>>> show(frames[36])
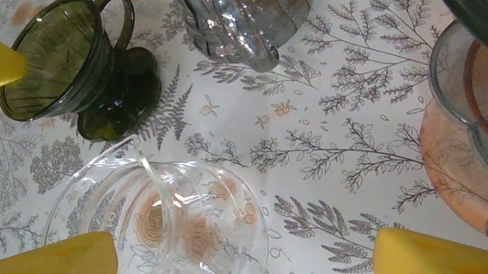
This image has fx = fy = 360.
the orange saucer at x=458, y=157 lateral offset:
0.117m to the right.
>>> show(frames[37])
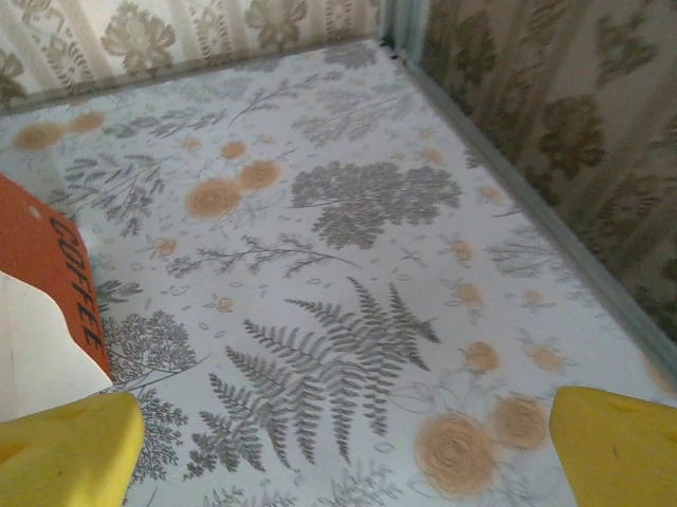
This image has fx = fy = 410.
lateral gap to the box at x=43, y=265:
0.157m to the left.
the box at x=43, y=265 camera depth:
0.214m.
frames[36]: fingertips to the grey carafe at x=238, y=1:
0.145m.
